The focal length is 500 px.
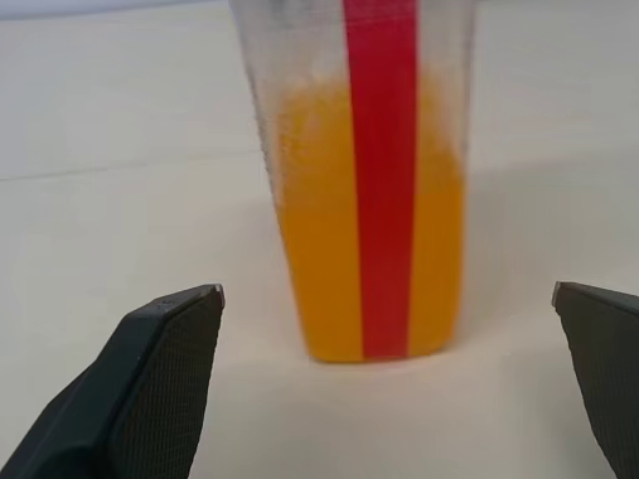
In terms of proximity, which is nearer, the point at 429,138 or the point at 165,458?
the point at 165,458

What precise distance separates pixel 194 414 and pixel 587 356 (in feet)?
0.228

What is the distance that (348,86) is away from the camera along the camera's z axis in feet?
0.317

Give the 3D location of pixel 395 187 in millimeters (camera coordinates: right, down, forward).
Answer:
(17, -11, 107)

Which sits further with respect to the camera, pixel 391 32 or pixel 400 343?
pixel 400 343

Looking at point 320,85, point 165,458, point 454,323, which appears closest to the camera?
point 165,458

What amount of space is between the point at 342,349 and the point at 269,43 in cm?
7.7

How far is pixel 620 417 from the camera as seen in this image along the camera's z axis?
7.4 centimetres

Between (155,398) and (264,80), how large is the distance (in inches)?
2.55

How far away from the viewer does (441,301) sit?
126 mm

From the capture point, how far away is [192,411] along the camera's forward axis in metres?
0.082

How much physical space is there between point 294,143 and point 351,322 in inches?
1.90

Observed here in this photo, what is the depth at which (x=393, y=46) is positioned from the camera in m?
0.092

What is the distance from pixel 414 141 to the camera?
102 mm

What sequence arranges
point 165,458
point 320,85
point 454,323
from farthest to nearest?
point 454,323 → point 320,85 → point 165,458

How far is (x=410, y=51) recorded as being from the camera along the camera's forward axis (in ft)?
0.306

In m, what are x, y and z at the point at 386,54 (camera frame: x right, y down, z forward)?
(0.013, -0.034, 0.093)

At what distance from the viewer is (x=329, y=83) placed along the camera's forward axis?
97 millimetres

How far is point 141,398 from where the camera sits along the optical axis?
6.5 cm

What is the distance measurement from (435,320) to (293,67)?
72 mm

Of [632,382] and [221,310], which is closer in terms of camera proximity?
[632,382]

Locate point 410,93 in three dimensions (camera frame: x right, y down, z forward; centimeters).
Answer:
(1.8, -2.8, 9.7)
